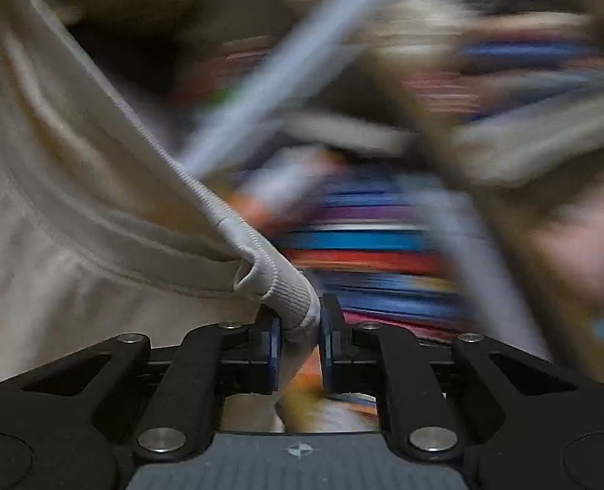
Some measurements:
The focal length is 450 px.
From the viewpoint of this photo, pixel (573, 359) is 344mm away.
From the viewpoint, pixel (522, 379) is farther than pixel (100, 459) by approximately 25mm.
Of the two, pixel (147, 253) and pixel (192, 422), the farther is pixel (147, 253).
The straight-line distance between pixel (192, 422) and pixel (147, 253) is 93mm.
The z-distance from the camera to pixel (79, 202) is 141mm.
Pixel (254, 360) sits 91mm from the camera.
